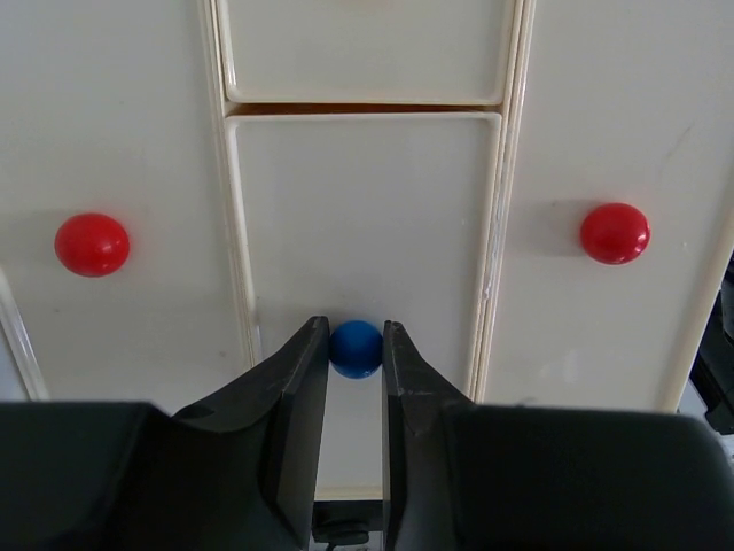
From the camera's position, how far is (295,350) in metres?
0.111

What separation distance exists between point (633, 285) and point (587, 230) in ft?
0.099

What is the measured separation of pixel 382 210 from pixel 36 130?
0.330 feet

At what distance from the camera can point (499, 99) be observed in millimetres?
125

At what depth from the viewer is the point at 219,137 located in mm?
127

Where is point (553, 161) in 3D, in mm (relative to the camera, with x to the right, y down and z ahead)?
(56, -35, 134)

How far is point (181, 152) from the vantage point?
0.129 meters

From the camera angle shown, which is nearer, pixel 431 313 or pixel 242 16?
pixel 242 16

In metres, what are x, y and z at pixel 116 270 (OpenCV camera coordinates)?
(-0.078, -0.003, 0.139)

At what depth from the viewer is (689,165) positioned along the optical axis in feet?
0.445

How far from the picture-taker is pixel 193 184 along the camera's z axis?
0.133 metres

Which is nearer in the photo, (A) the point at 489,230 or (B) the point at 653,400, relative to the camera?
(A) the point at 489,230

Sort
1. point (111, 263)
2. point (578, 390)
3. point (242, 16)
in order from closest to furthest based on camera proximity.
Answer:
point (242, 16) → point (111, 263) → point (578, 390)

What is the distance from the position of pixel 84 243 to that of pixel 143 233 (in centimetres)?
1.6

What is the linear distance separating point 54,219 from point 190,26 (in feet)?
0.234

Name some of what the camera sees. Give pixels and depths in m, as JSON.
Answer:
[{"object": "pale drawer", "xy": [367, 217], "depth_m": 0.139}, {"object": "blue knob", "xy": [357, 349], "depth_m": 0.145}]

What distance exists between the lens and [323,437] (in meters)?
0.177

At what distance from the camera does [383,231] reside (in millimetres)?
141
